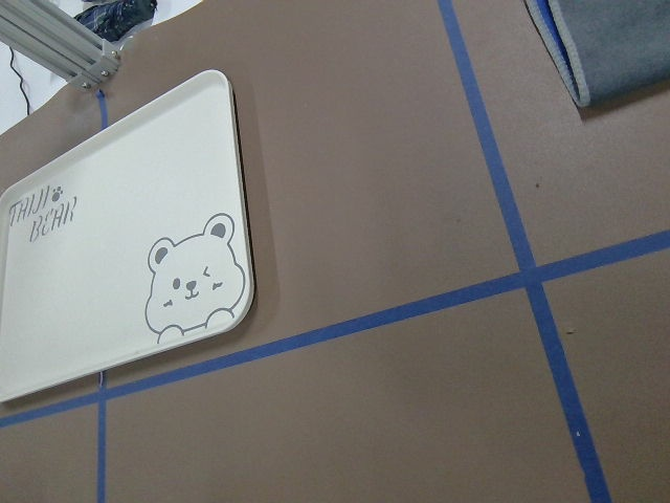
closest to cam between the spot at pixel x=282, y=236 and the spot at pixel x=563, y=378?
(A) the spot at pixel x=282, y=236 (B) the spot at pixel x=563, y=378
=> B
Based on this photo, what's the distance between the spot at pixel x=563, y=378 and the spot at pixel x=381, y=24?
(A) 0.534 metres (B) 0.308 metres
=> B
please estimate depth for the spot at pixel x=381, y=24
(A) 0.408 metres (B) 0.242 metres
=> A
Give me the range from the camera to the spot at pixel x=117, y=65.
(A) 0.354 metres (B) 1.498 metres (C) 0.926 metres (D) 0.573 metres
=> D
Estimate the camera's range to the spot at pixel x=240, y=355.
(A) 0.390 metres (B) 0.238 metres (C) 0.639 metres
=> A
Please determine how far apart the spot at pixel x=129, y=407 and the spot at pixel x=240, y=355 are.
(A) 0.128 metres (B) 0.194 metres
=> A
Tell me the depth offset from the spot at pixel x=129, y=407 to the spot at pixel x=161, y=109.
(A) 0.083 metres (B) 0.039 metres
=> A
